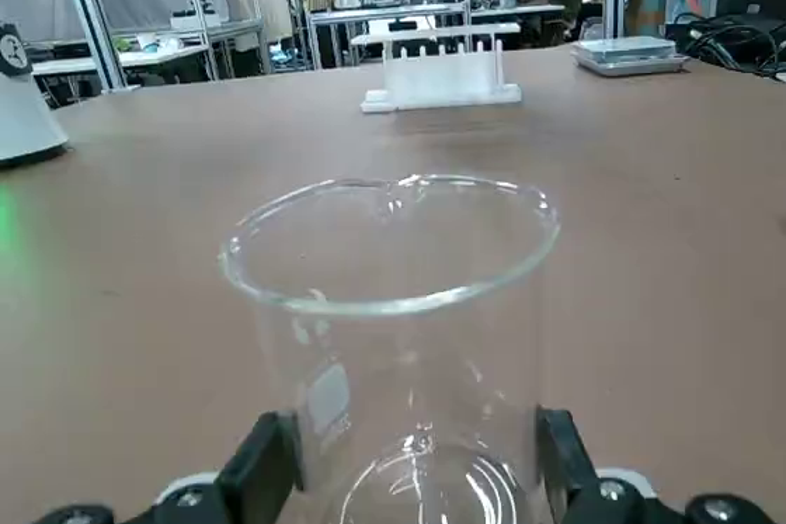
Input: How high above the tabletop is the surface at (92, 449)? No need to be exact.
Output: about 0 cm
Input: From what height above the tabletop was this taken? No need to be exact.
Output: about 15 cm
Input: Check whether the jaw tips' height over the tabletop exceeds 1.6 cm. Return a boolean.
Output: true
